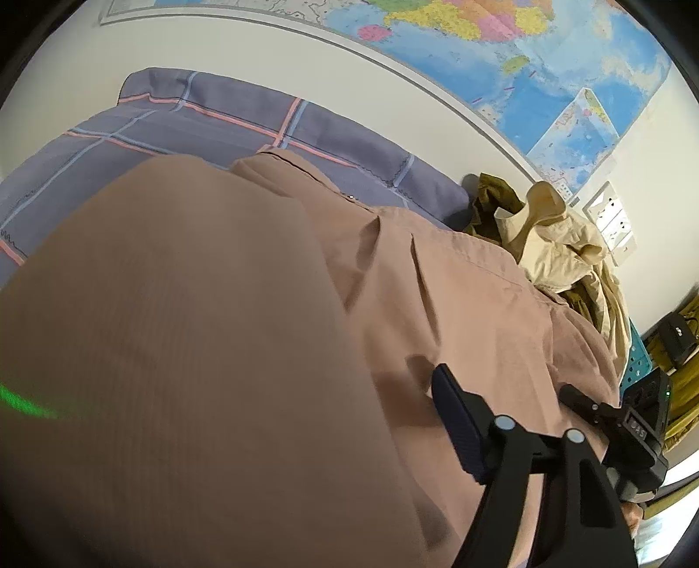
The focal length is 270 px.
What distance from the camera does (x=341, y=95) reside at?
27.8 centimetres

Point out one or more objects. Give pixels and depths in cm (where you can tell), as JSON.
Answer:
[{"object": "purple plaid cover", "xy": [210, 118], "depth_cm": 24.6}, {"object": "teal perforated panel", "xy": [636, 363]}, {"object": "large pink-brown shirt", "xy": [437, 297]}]

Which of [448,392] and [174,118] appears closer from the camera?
[448,392]

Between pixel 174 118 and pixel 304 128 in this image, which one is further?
pixel 304 128

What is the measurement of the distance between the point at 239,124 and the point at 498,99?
0.345m

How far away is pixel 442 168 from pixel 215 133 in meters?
0.307

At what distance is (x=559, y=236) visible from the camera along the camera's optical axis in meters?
0.268

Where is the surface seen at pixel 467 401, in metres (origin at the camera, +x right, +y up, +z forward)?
(0.043, -0.037, 0.087)

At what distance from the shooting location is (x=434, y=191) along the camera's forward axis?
350mm

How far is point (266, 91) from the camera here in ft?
0.862

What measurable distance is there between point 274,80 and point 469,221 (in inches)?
14.02

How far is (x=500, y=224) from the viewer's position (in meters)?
0.297

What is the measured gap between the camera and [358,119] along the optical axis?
302mm

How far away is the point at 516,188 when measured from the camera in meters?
0.343

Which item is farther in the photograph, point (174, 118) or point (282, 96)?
point (282, 96)

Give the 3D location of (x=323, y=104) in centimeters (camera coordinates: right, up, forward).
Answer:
(-3.5, 26.2, 28.8)

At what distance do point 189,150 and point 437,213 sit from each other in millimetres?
333

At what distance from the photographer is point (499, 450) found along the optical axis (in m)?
0.066
